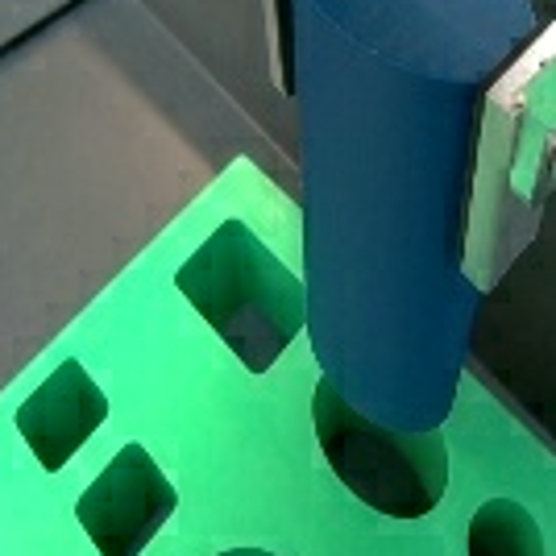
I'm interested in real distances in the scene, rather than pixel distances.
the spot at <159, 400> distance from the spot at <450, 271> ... 13.5 centimetres.
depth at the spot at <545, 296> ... 26.0 centimetres.
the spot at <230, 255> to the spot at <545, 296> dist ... 13.8 centimetres.
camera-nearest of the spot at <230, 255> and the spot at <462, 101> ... The spot at <462, 101>.
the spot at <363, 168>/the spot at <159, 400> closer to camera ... The spot at <363, 168>.
